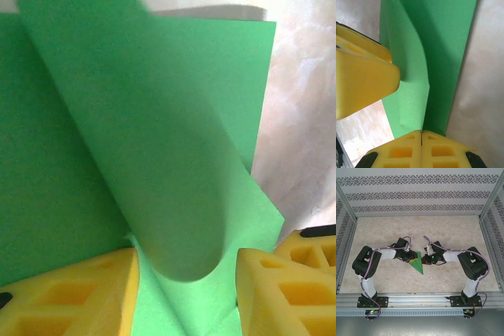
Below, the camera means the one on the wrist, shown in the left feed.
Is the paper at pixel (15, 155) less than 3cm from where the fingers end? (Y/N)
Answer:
N
